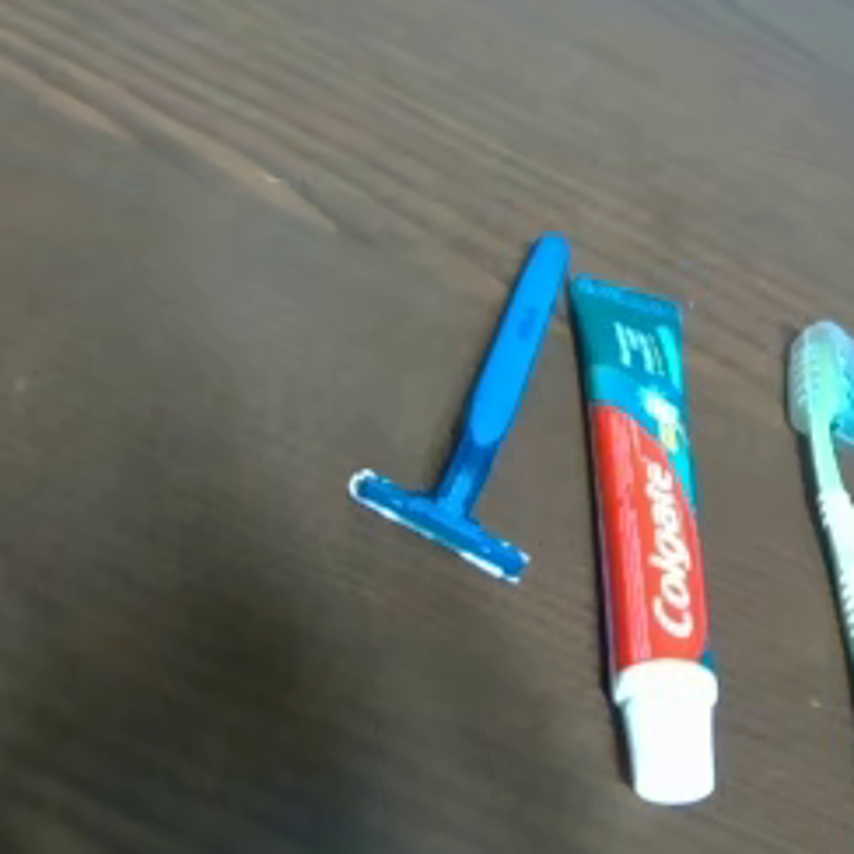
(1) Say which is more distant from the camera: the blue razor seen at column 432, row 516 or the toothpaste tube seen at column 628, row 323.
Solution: toothpaste tube
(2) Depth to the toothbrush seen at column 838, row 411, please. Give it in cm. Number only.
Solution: 32.4
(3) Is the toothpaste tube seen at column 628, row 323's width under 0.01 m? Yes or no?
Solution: No
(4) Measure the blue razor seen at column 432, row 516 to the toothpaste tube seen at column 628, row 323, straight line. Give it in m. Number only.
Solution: 0.091
